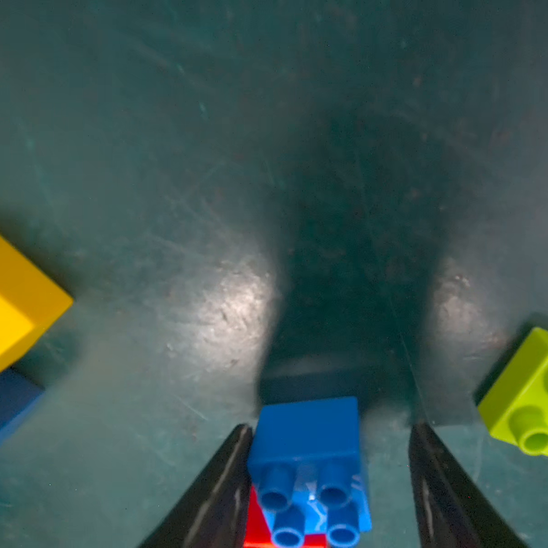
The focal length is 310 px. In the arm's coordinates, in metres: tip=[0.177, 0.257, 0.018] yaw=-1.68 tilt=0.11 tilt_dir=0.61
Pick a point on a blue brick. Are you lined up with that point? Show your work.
Blue brick: pixel (305, 432)
Where the gripper would land: (322, 445)
Error right in the image: about -0.004 m
Error up in the image: about 0.012 m
Image right, in the arm's axes = (cos(yaw), sin(yaw)) = (cos(-1.68), sin(-1.68)) = (-0.109, -0.994)
Image up, in the arm's axes = (-sin(yaw), cos(yaw)) = (0.994, -0.109)
Move = error right * image right + error up * image up = -0.004 * (-0.109, -0.994) + 0.012 * (0.994, -0.109) = (0.012, 0.003) m
Goal = tip + move = (0.177, 0.257) + (0.012, 0.003) = (0.189, 0.260) m
Length of the move = sqrt(0.012^2 + 0.003^2) = 0.012 m
Lined up (within 0.02 m)? 0.012 < 0.02, so yes
